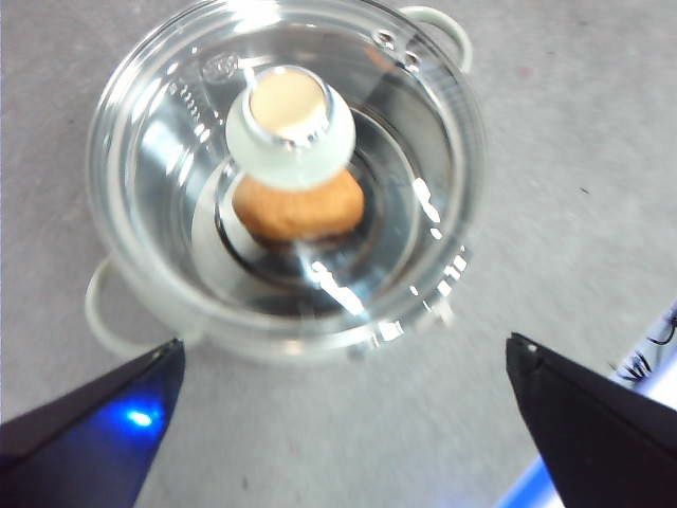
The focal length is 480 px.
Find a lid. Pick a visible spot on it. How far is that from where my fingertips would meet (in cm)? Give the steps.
Where the fingertips would meet: at (346, 351), depth ≈ 13.3 cm
Lid: at (424, 159), depth ≈ 36.0 cm
Forward = object depth − fingertip depth = 36.0 − 13.3 = 22.7 cm
Right of the fingertips ≈ 5.9 cm
Down from the fingertips ≈ -9.8 cm
Straight-line distance = √(forward² + right² + down²) = √(22.7² + 5.9² + (-9.8)²) = 25.4 cm
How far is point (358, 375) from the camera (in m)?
0.41
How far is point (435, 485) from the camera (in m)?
0.39
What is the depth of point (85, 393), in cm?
9.8
